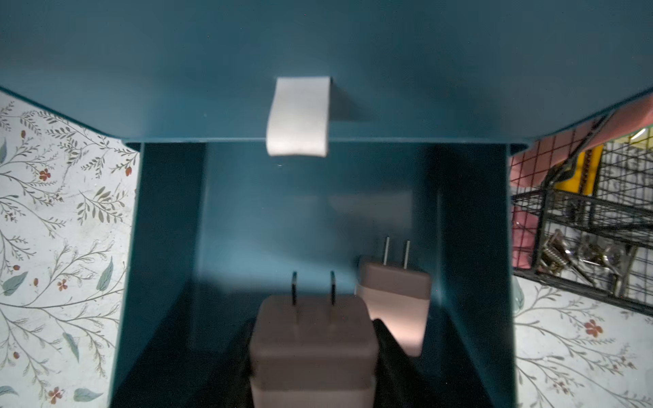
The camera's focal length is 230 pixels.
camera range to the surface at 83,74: 6.3 centimetres
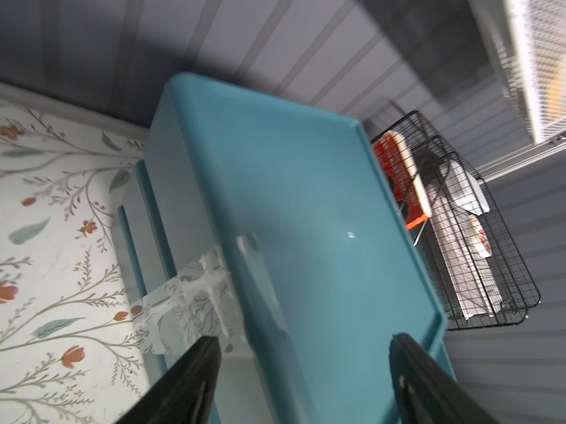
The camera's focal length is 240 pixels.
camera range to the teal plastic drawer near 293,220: 13.4 centimetres
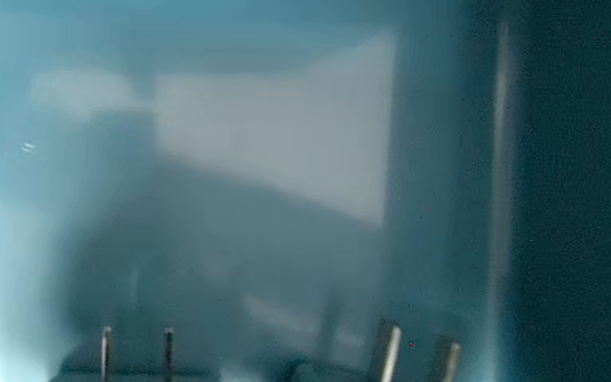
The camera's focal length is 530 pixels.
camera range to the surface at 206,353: 13.0 centimetres
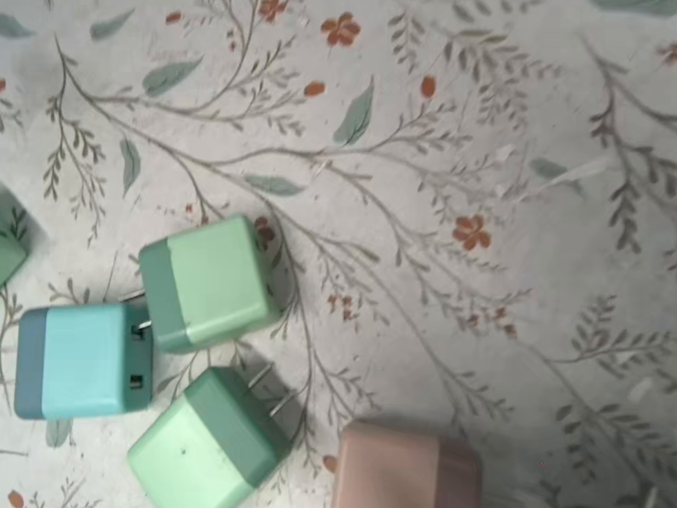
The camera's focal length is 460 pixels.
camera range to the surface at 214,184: 20.7 centimetres
